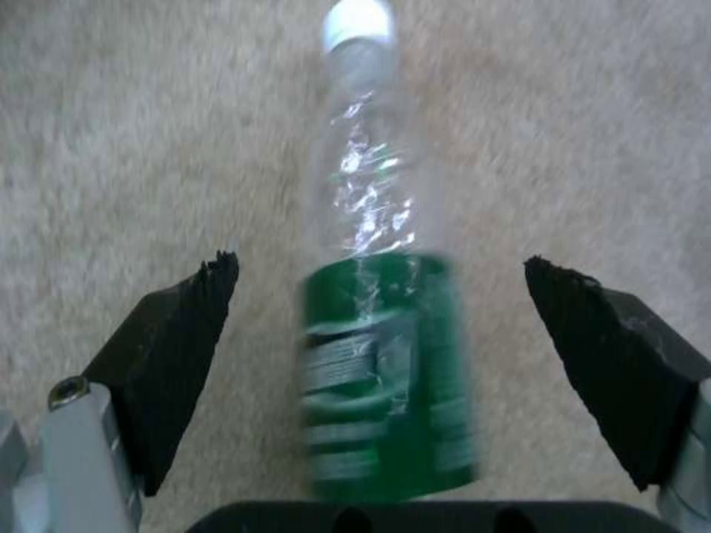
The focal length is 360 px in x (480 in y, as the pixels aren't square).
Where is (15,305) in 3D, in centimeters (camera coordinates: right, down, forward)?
(-13.3, 1.1, 14.0)

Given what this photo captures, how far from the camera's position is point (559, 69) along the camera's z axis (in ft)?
0.840

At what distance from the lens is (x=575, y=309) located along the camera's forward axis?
0.333ft

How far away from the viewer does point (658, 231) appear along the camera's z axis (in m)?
0.257

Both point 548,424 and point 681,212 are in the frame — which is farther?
point 681,212

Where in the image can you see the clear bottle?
(378, 310)

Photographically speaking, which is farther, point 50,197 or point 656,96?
point 656,96

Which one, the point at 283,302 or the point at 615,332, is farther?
the point at 283,302

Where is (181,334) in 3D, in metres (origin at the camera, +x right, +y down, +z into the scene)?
(-0.043, 0.012, 0.088)

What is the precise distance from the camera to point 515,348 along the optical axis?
8.05 inches

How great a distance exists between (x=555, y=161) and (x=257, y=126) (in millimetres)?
191

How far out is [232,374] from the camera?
15.9cm

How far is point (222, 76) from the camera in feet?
0.595

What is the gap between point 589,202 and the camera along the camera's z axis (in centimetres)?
24.2

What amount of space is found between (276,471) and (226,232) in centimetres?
8.4

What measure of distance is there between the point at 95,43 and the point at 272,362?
0.453 feet

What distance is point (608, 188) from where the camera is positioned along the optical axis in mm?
249
